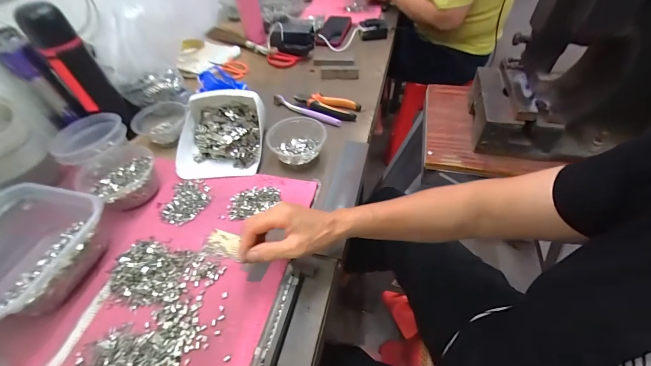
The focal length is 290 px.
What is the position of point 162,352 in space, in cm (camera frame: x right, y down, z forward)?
(-18.8, 19.6, 33.1)

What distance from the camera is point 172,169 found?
1.766 feet

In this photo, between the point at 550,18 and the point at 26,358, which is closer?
the point at 26,358

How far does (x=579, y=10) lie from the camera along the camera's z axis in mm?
413

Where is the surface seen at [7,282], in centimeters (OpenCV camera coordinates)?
(-43.9, 13.7, 39.7)

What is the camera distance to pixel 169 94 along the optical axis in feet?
2.060

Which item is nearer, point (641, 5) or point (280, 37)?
point (641, 5)

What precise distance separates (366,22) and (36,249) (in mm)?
916

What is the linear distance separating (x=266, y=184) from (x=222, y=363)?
0.264 m

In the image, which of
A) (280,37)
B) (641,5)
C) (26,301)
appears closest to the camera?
(26,301)

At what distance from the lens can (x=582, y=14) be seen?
0.410m

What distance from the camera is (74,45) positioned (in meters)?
0.482

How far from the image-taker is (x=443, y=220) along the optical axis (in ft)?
1.236

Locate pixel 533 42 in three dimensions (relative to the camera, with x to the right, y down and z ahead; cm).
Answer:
(36.4, -24.6, 50.3)

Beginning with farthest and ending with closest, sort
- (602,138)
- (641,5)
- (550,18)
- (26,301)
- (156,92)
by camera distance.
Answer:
1. (156,92)
2. (602,138)
3. (550,18)
4. (641,5)
5. (26,301)

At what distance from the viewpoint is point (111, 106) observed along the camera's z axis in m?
0.555

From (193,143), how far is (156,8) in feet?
2.850

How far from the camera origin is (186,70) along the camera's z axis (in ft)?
2.456

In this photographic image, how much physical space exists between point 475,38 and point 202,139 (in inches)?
38.51

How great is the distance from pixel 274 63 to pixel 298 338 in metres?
0.702

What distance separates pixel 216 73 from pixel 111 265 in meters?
0.441

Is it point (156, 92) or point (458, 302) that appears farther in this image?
point (156, 92)

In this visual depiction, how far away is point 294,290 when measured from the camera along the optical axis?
361 millimetres
